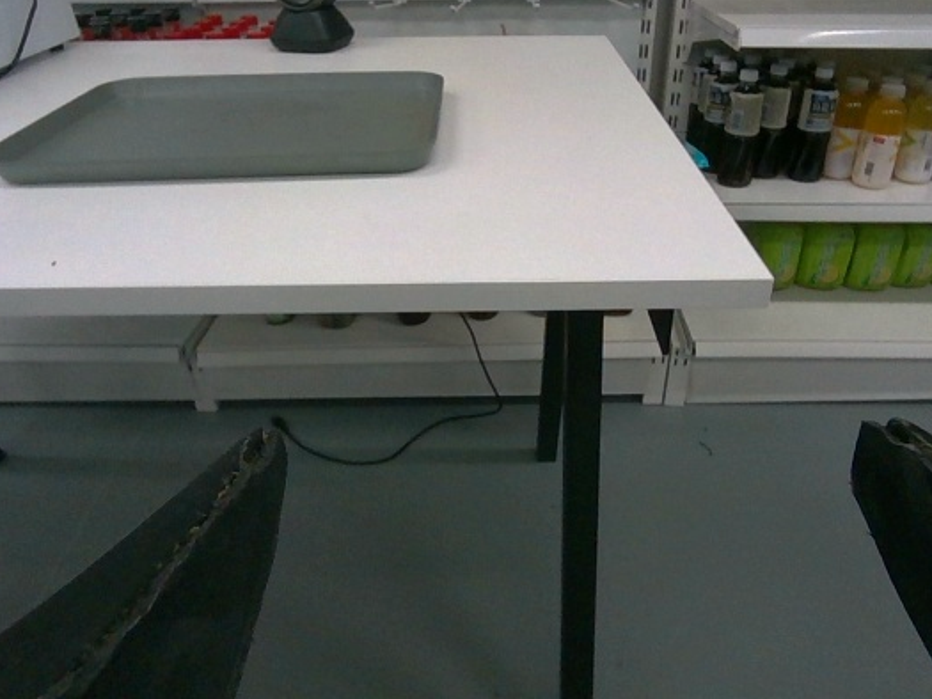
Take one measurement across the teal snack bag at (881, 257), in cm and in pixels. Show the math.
Real size ≈ 9.4 cm
Edge pixels: (854, 252), (898, 261)
Size in the image = √((898 - 854)² + (261 - 252)²) = 45 px
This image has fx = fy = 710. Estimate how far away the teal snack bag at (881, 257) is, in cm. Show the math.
Depth = focal length · real size / size in the image = 710 · 9.4 / 45 = 148.3 cm
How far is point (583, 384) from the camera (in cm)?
71.1
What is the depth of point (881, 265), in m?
1.48
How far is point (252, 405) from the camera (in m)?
1.47
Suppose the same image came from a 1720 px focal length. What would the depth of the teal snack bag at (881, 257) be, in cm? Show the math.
Depth = focal length · real size / size in the image = 1720 · 9.4 / 45 = 359.3 cm
